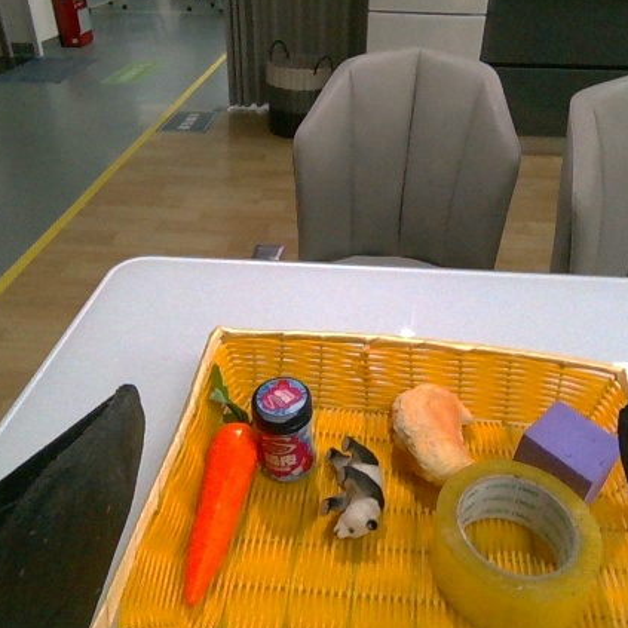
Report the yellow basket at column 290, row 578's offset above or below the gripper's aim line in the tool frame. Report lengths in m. down: 0.318 meters
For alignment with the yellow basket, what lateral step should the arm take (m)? left: 0.030 meters
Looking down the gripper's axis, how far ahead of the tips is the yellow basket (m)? 0.180 meters
